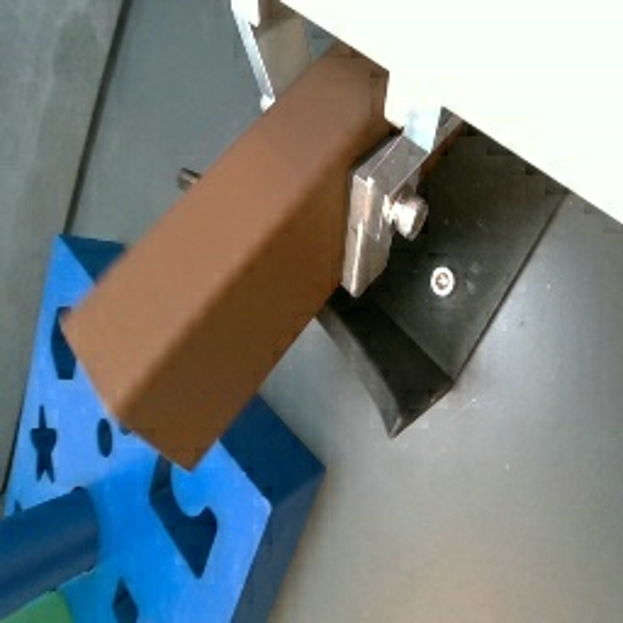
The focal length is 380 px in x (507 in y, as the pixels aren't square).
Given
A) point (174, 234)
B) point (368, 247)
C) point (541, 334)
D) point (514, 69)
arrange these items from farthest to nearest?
point (541, 334), point (368, 247), point (174, 234), point (514, 69)

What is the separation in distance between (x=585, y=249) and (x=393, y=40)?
11.6 centimetres

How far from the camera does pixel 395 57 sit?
3.19 inches

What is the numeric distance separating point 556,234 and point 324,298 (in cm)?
9.7

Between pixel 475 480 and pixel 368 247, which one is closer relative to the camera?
pixel 368 247

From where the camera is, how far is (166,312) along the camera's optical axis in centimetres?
9.6

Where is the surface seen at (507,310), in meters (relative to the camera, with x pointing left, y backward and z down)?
(-0.087, -0.162, -0.001)

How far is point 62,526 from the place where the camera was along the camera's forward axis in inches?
9.16

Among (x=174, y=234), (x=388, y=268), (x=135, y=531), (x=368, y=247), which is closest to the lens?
(x=174, y=234)

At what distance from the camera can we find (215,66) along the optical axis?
25.7cm

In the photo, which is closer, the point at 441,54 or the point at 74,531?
the point at 441,54

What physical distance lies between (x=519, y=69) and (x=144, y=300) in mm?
90

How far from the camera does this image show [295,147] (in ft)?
0.362

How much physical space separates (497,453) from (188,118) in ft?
0.818

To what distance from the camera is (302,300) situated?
0.130 m

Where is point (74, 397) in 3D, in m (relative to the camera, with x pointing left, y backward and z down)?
(0.160, -0.263, 0.044)

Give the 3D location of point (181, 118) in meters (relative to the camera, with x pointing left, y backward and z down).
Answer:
(0.089, -0.276, -0.107)

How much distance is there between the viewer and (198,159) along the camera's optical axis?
0.266m

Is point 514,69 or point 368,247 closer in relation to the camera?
point 514,69

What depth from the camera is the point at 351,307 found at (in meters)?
0.160

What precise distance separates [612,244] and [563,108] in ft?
0.356

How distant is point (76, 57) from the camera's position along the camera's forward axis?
0.310 m

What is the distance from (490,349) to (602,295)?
0.043 meters
